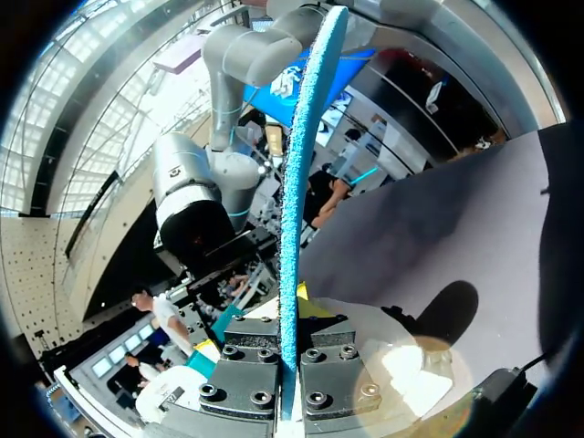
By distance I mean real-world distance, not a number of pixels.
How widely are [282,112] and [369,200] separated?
1.047m

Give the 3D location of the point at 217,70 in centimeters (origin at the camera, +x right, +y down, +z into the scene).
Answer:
(-15.6, -32.9, 29.6)

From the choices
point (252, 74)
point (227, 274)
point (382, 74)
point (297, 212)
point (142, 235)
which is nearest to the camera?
point (297, 212)

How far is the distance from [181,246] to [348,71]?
5.012 ft

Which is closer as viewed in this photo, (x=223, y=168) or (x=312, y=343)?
(x=312, y=343)

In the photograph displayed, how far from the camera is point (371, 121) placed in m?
2.670

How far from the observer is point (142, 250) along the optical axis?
448.5 centimetres

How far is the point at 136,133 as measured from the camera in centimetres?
340.5

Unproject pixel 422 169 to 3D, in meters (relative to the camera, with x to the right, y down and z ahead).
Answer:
(1.300, -0.537, 1.529)

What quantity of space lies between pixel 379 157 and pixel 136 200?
5.641m

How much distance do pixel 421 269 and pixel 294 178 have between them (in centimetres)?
21.8

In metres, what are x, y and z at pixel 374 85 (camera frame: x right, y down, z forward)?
(0.752, -1.233, 1.273)

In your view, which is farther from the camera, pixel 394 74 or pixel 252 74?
pixel 394 74

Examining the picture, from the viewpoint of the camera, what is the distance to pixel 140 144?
12.157 feet

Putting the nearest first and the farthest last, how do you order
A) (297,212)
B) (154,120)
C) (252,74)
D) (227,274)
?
(297,212) → (227,274) → (252,74) → (154,120)

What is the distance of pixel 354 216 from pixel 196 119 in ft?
17.886

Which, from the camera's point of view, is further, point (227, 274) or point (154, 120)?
point (154, 120)

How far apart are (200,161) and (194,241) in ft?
0.476

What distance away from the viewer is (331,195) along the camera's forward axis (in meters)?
1.559

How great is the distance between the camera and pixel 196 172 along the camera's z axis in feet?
0.728

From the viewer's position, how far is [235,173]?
12.77 inches

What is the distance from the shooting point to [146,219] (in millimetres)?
4425

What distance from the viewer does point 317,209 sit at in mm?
1614
